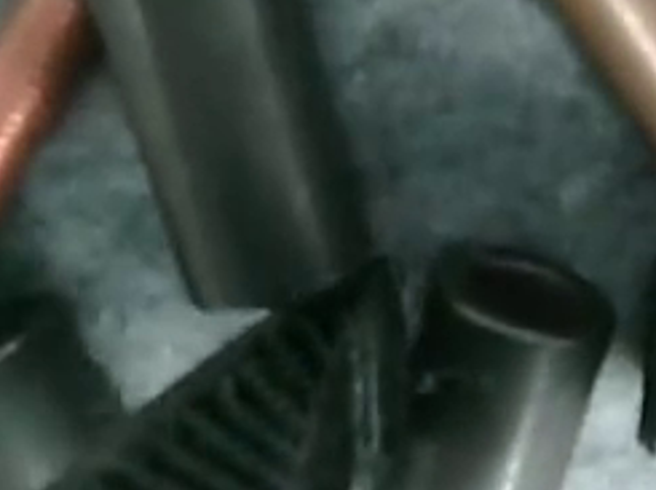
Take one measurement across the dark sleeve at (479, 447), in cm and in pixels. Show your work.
Physical size ≈ 1.9 cm
Opposite edges: (397, 420), (564, 476)
Size in the image = sqrt((564 - 397)^2 + (476 - 420)^2) = 176 px
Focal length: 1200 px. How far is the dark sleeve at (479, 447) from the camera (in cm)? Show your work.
Distance = focal length * physical size / size in the image = 1200 * 1.9 / 176 = 13.0 cm
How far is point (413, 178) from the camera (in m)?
0.134
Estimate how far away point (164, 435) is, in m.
0.094
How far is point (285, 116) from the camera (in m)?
0.119
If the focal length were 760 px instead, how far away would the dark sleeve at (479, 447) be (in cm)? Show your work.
Distance = focal length * physical size / size in the image = 760 * 1.9 / 176 = 8.2 cm
